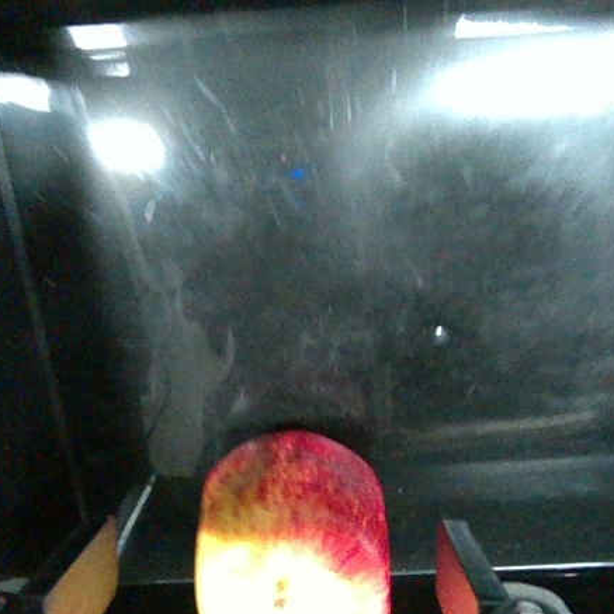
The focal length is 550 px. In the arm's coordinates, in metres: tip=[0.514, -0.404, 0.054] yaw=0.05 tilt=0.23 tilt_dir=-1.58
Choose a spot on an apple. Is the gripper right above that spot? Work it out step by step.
Apple: at (292, 562)
Going straight down, the gripper lands at: (276, 549)
Error right in the image ≈ 0.005 m
Error up in the image ≈ 0.004 m
Image right, in the arm's axes = (cos(yaw), sin(yaw)) = (cos(0.05), sin(0.05)) = (0.999, 0.050)
Image up, in the arm's axes = (-sin(yaw), cos(yaw)) = (-0.050, 0.999)
Move = error right × image right + error up × image up = 0.005 × (0.999, 0.050) + 0.004 × (-0.050, 0.999) = (0.005, 0.004) m
Target = tip + move = (0.514, -0.404) + (0.005, 0.004) = (0.519, -0.400) m
Distance to move = √(0.005² + 0.004²) = 0.006 m
Lined up (within 0.02 m)? 0.006 < 0.02, so yes
